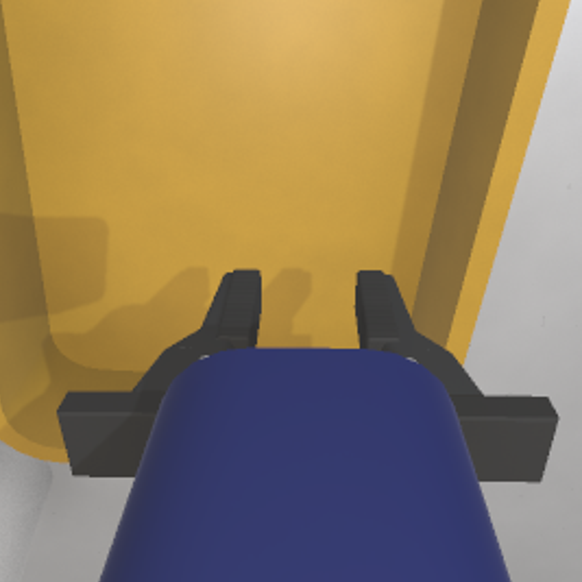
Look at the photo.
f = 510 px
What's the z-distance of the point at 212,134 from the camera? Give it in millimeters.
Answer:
Roughly 168 millimeters from the viewpoint.
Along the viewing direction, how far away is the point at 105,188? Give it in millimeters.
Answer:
The point at 105,188 sits about 181 millimeters away.
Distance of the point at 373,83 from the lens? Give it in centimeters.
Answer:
Estimated at 15.7 centimeters.
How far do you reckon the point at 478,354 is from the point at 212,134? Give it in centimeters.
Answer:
About 14.9 centimeters.
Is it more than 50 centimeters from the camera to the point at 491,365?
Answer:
no
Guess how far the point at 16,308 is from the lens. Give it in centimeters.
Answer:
I'd say 18.7 centimeters.
